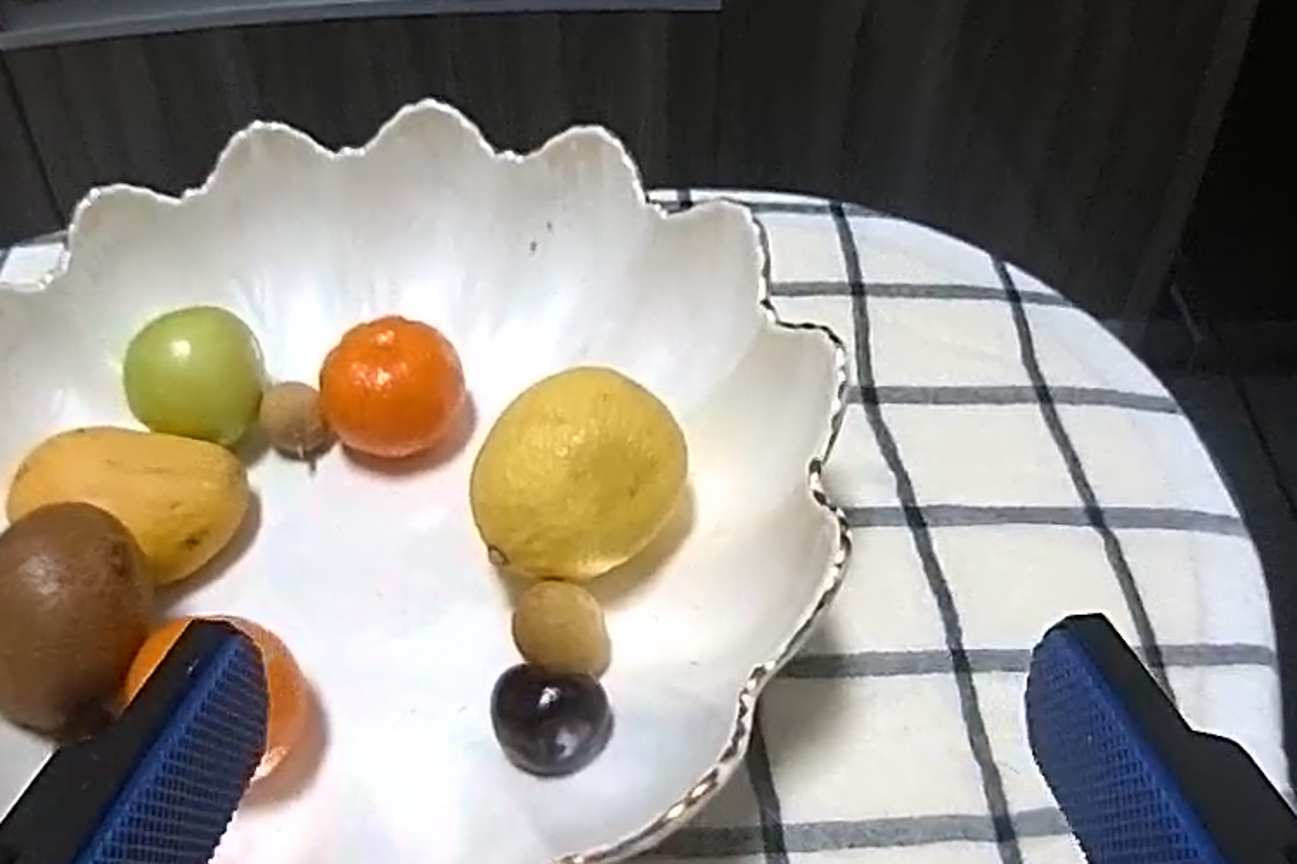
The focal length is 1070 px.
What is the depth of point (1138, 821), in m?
0.081
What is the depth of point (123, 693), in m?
0.244
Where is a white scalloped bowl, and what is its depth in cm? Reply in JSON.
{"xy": [412, 847], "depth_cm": 24.4}
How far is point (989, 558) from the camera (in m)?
0.317
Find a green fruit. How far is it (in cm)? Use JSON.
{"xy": [191, 378], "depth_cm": 31.4}
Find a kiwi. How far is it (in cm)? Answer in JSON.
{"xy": [56, 596], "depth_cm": 23.2}
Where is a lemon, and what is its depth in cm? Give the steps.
Location: (575, 487)
Edge pixels: (516, 568), (638, 385)
Size in pixels = sqrt((638 - 516)^2 + (568 - 385)^2) = 220 px
Actual size: about 5.9 cm
Distance from the camera = focal length * actual size / size in pixels = 1070 * 5.9 / 220 = 28.7 cm
